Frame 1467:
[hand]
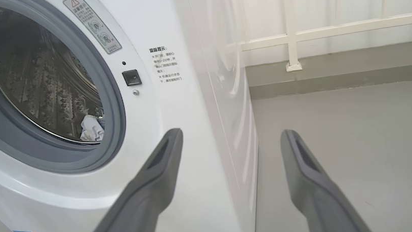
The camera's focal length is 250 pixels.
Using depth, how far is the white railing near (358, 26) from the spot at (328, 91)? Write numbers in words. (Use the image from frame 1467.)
thirty-three centimetres

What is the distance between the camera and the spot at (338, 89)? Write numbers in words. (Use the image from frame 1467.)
one hundred nine centimetres

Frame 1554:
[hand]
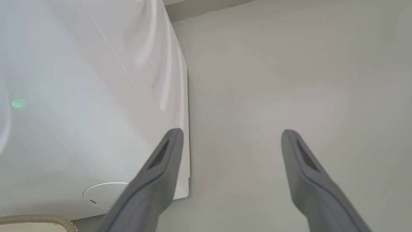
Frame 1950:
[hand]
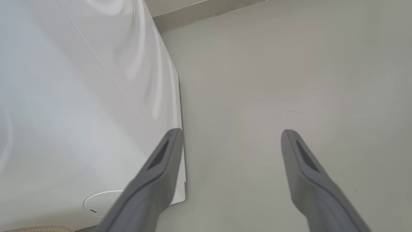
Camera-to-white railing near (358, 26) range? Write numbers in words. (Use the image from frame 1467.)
one hundred eight centimetres

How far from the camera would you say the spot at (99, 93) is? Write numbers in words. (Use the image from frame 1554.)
twenty-eight centimetres

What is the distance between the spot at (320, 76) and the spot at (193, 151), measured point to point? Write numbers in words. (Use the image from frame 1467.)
ninety-two centimetres

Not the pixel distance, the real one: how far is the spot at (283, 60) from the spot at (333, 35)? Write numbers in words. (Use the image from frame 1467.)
twenty-seven centimetres

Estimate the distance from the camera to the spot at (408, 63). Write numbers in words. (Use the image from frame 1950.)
sixty centimetres

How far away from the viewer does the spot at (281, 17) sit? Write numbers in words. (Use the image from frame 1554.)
eighty-eight centimetres

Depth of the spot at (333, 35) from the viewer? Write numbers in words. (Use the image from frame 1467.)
one hundred twelve centimetres

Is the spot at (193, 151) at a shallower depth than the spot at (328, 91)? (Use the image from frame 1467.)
yes

